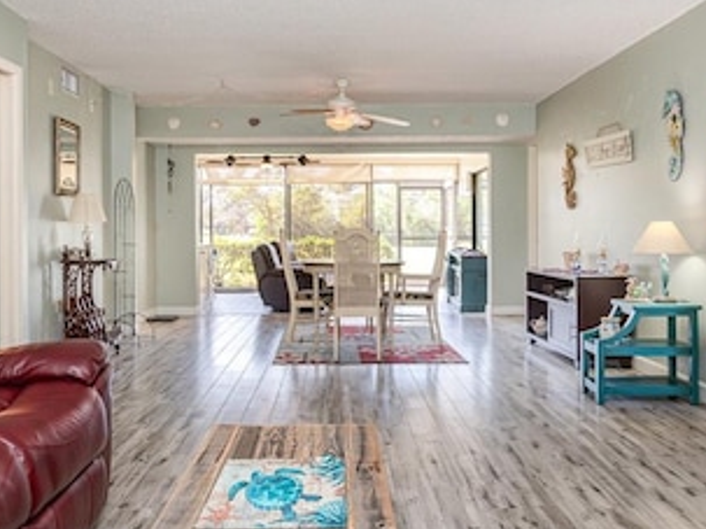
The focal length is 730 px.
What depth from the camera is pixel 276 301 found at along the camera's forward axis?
394 inches

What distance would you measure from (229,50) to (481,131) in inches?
142

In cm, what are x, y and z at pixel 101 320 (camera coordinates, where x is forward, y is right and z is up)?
(617, -216, -47)

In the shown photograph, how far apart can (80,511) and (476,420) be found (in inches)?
95.8

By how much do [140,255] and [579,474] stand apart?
6292 millimetres

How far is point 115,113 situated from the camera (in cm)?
734

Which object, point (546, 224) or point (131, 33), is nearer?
point (131, 33)

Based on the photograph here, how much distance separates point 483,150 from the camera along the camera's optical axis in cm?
939

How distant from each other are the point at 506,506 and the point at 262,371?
3.07 meters

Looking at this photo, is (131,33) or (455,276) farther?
(455,276)

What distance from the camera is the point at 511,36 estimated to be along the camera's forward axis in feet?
17.1

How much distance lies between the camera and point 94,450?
2527mm

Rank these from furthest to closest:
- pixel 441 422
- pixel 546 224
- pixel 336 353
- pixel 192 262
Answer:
pixel 192 262
pixel 546 224
pixel 336 353
pixel 441 422

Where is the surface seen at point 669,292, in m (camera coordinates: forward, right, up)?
(5.03, 2.16, -0.18)

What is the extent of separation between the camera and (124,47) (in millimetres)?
5486

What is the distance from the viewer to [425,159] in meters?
11.6

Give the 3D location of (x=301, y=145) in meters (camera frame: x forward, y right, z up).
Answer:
(9.04, -0.65, 1.50)

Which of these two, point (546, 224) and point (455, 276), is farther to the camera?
point (455, 276)

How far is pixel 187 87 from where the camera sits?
7.03 meters

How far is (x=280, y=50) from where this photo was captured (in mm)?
5521

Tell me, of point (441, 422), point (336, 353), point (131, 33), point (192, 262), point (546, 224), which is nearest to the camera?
point (441, 422)

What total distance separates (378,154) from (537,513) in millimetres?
7628

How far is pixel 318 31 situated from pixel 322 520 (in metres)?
3.97
